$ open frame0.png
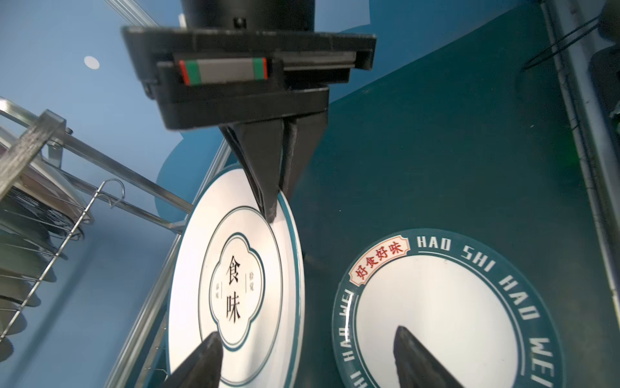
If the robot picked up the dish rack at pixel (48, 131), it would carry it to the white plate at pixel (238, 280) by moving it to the right in the frame.
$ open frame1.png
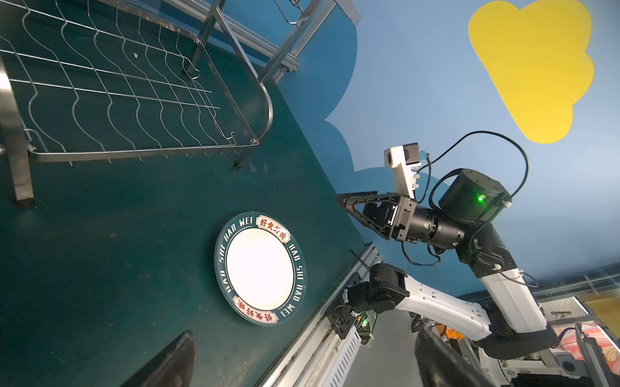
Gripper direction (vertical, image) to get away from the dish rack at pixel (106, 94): down.
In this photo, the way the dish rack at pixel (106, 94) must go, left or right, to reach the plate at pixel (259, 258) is right.
